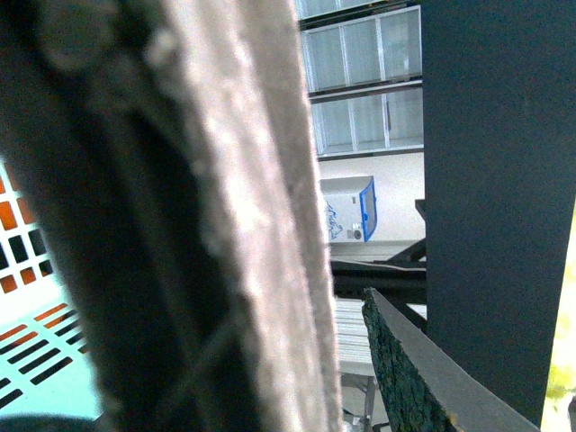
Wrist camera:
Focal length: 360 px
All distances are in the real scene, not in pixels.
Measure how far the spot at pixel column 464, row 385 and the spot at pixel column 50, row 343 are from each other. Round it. About 29 centimetres, straight-line.
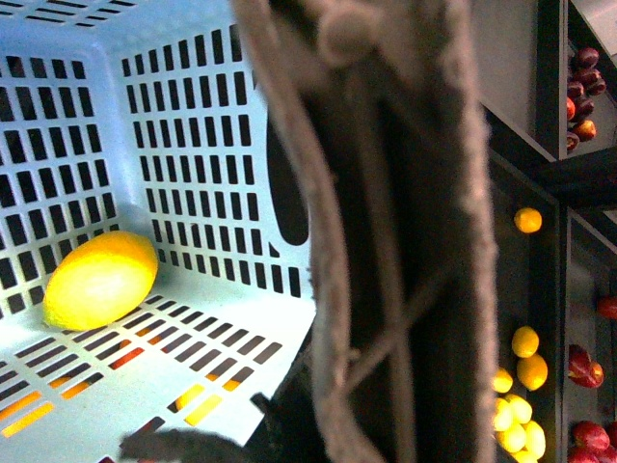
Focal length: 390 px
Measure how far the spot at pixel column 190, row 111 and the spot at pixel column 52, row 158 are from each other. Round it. About 10 centimetres, straight-line.
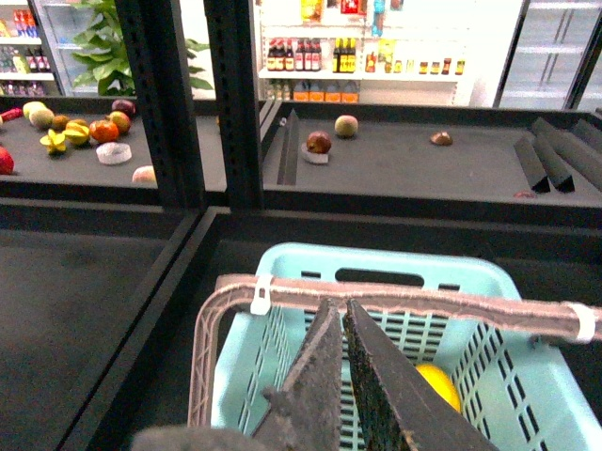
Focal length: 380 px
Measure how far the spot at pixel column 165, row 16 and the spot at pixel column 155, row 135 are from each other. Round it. About 20 centimetres, straight-line.
